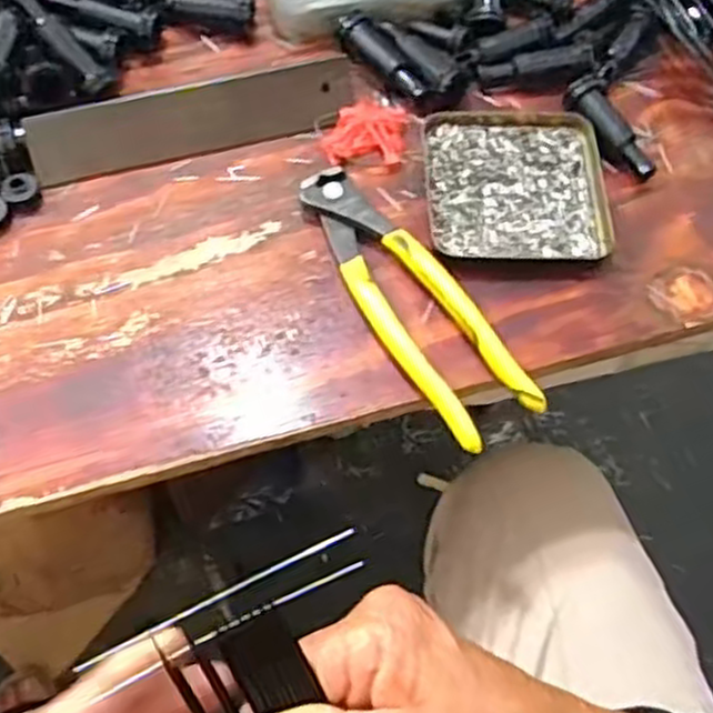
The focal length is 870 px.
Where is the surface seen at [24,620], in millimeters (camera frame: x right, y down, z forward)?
(-386, 307, 1017)

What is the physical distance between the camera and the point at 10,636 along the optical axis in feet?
3.338

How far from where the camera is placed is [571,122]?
1.588 ft

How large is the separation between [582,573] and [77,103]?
1.283 feet

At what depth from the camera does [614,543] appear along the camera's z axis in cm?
53.5

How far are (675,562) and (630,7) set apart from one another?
0.782 m

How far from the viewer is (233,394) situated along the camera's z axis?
421 mm

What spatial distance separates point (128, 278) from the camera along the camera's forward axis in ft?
1.443

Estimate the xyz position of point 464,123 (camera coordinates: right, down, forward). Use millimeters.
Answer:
(61, -130, 484)

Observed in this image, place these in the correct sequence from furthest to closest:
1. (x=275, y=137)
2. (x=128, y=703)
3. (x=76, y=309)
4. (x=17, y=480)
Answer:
(x=275, y=137) → (x=76, y=309) → (x=17, y=480) → (x=128, y=703)

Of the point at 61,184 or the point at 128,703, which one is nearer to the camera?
the point at 128,703

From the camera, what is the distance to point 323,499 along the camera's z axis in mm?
1110

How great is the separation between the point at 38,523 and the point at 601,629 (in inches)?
17.36

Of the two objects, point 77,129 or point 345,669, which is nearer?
point 345,669

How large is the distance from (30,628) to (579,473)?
72.7 centimetres

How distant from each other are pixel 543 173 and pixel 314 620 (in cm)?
74.1

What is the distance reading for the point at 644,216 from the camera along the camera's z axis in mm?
466

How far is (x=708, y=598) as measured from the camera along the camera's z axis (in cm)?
108.9

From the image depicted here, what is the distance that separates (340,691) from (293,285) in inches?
8.38

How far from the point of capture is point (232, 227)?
45.8 cm

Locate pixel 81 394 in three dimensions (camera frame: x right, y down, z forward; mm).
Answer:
(-128, 18, 407)

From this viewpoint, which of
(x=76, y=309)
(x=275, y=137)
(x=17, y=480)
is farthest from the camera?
(x=275, y=137)

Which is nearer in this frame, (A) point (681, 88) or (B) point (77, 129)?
(B) point (77, 129)
